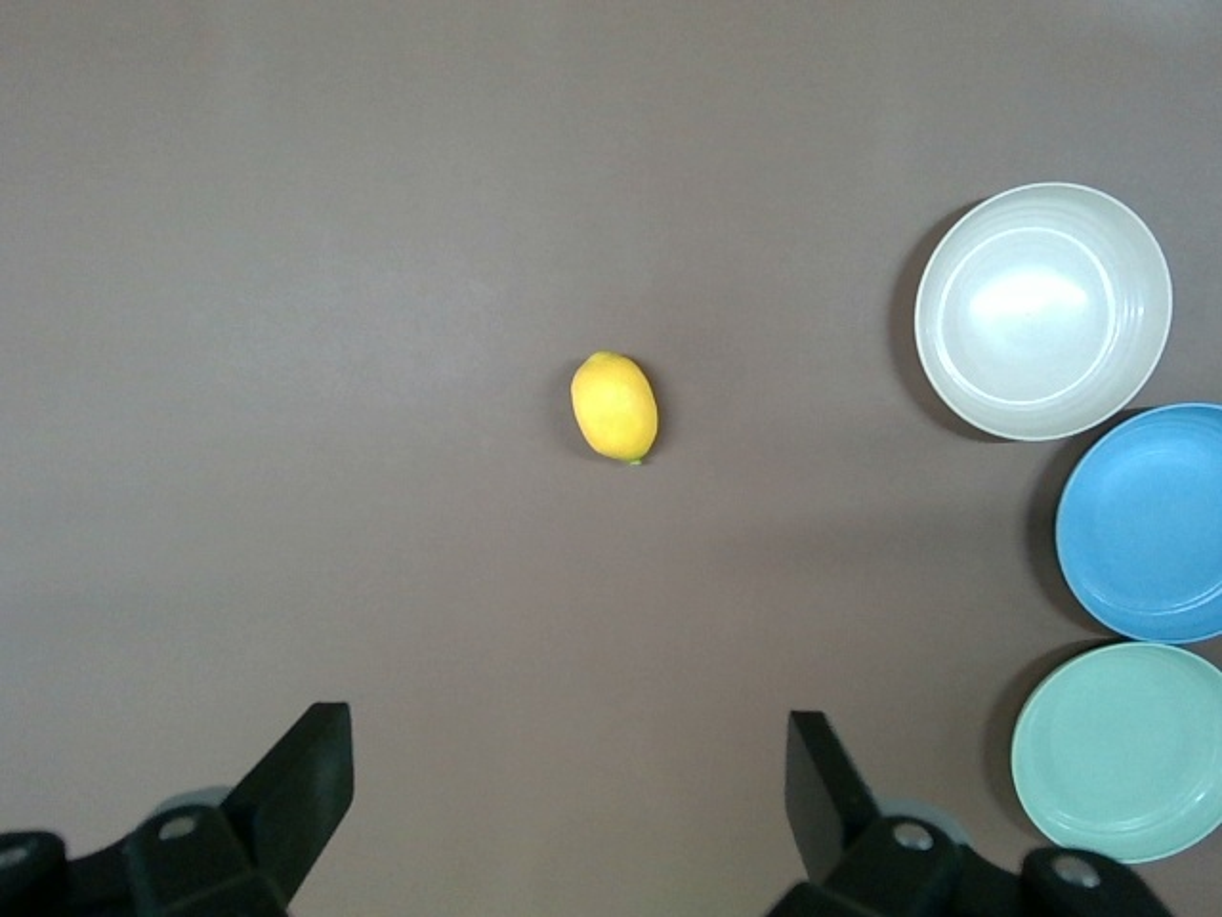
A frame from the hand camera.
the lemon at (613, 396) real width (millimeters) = 62
